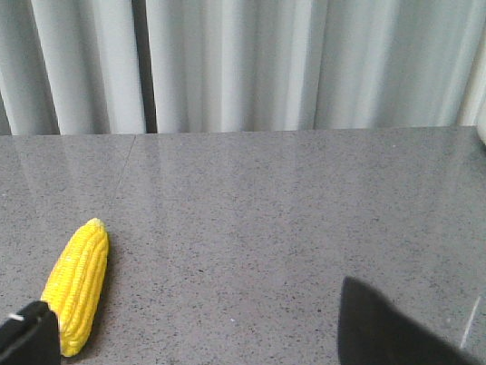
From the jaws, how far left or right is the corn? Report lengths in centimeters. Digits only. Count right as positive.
-11.0
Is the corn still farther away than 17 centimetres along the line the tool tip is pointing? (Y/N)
Y
